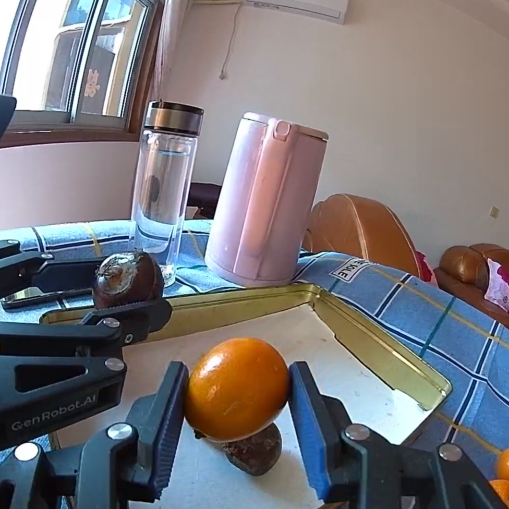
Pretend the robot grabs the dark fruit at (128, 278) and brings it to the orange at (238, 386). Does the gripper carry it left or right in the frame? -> right
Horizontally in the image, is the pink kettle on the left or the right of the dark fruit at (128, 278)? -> right
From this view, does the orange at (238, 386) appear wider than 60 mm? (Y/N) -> N
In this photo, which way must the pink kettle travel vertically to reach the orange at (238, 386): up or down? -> down
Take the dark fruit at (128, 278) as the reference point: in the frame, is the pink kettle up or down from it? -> up
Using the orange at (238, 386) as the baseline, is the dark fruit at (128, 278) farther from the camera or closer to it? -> farther
